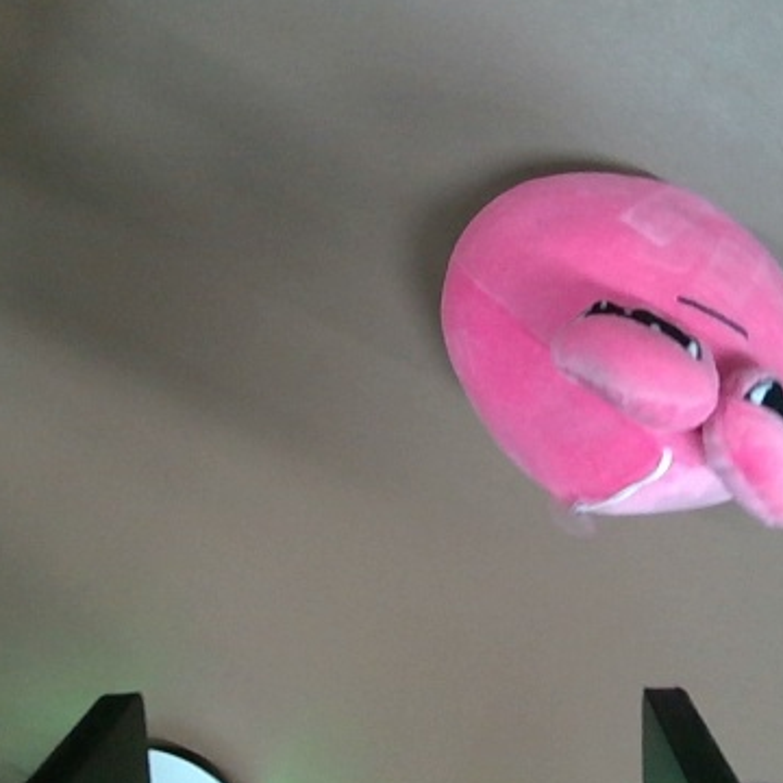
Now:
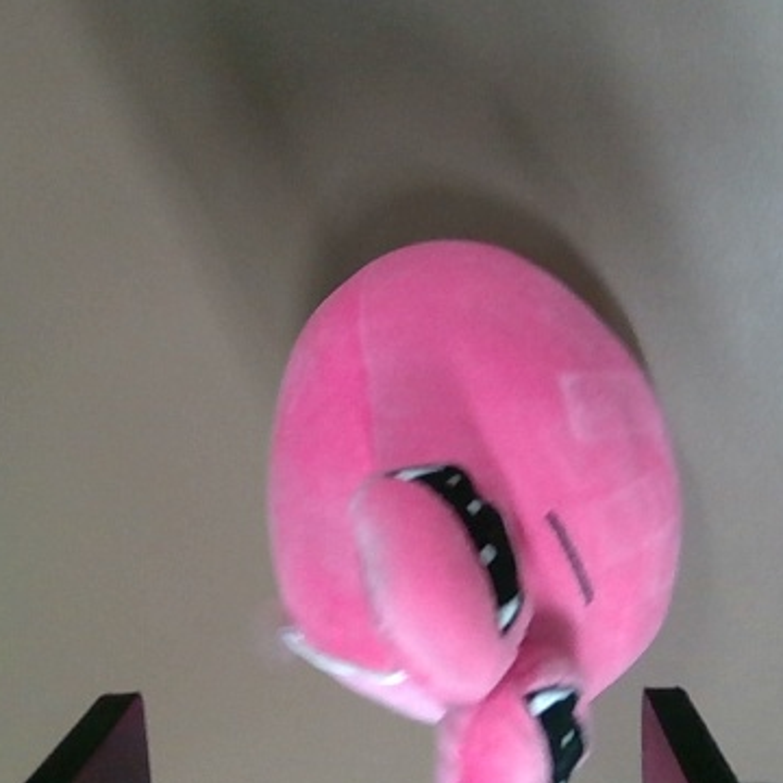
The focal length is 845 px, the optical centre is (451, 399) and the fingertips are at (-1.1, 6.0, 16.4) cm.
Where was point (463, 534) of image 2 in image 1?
[632, 322]
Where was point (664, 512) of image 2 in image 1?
[753, 252]
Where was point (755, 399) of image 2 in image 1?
[763, 150]
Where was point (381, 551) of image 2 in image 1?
[593, 362]
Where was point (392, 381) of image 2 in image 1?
[522, 296]
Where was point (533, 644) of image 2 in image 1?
[727, 371]
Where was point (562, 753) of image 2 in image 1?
out of view
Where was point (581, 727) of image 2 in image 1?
out of view
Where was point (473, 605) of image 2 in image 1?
[667, 349]
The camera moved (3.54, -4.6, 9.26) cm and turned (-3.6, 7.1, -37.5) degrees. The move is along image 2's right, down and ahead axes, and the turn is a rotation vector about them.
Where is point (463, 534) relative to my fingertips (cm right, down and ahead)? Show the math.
In image 1: (632, 322)
Lens distortion: small
Without the rotation = (632, 322) rotated by (3.6, -7.1, 37.5) degrees = (558, 366)
Parallax in y = 366 - 534 = -168 px
Pixels from centre = 366 - 399 = -33 px
Depth = (focal length * move down - pixels from centre * move ahead) / parallax = (845 * (-4.6) - (-33) * 9.26) / (-168) = (-3887 - (-305.58)) / (-168) = -3581.42 / (-168) = 21.3 cm
Right of the camera = (x - centre x) * depth / focal length = (463 - 451) * 21.3 / 845 = 0.3 cm
Down from the camera = (y - centre y) * depth / focal length = (534 - 399) * 21.3 / 845 = 3.4 cm
From the fingertips = (right, down, depth) - fingertips = (0.3, 3.4, 21.3) - (-1.1, 6.0, 16.4) = (1.4, -2.6, 4.9) cm
Would closing now pinch that exact spot? no
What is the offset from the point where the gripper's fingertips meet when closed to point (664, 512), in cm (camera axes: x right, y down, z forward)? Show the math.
In image 1: (753, 252)
Lens distortion: small
Without the rotation = (753, 252) rotated by (3.6, -7.1, 37.5) degrees = (689, 383)
Parallax in y = 383 - 512 = -129 px
Pixels from centre = 383 - 399 = -16 px
Depth = (focal length * move down - pixels from centre * move ahead) / parallax = (845 * (-4.6) - (-16) * 9.26) / (-129) = (-3887 - (-148.16)) / (-129) = -3738.84 / (-129) = 29.0 cm
Right of the camera = (x - centre x) * depth / focal length = (664 - 451) * 29.0 / 845 = 7.3 cm
Down from the camera = (y - centre y) * depth / focal length = (512 - 399) * 29.0 / 845 = 3.9 cm
From the fingertips = (right, down, depth) - fingertips = (7.3, 3.9, 29.0) - (-1.1, 6.0, 16.4) = (8.4, -2.1, 12.6) cm
Would closing now pinch that exact spot? no
